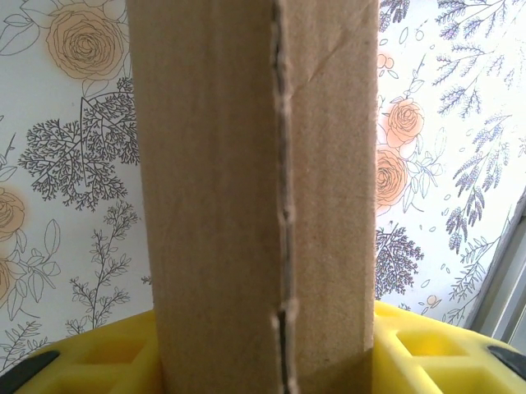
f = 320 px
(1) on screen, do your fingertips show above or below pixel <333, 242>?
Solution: below
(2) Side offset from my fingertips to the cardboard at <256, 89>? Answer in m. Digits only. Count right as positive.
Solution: -0.003
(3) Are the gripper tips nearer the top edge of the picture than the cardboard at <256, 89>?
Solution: no
